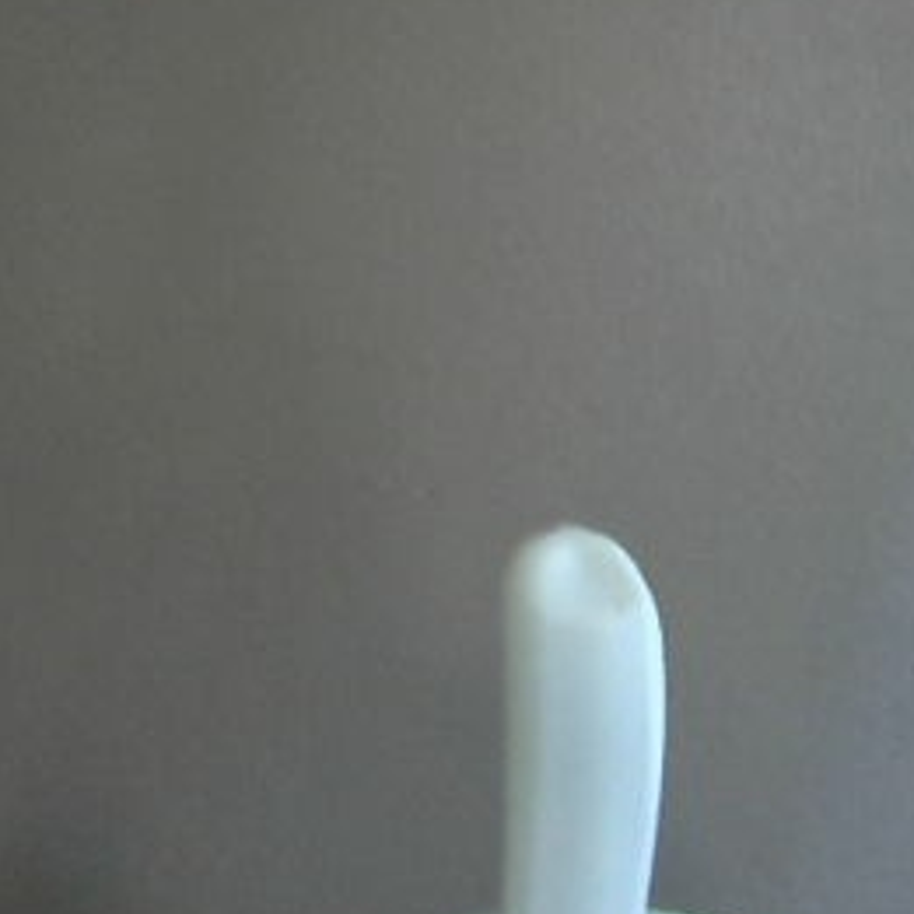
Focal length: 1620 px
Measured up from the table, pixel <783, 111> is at 0.0 cm.
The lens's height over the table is 23.3 cm.
